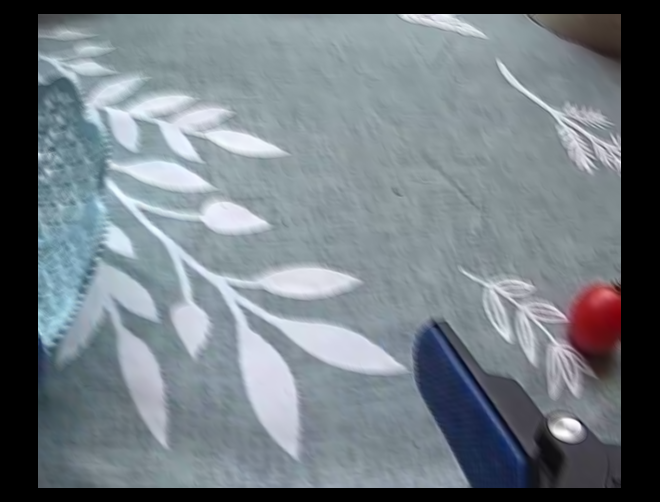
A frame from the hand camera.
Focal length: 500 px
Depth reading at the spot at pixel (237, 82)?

It's 273 millimetres away.

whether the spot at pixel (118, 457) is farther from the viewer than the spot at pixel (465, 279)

no

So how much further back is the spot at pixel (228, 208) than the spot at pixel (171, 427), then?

Approximately 63 millimetres.

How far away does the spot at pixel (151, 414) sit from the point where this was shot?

Depth: 154 millimetres.

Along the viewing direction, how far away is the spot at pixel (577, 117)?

About 310 millimetres from the camera.

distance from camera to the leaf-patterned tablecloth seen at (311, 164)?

242 millimetres, roughly.

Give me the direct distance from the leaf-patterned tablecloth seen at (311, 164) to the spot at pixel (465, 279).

Close to 93 millimetres.

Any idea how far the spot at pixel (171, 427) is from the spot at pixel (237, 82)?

Close to 199 millimetres.

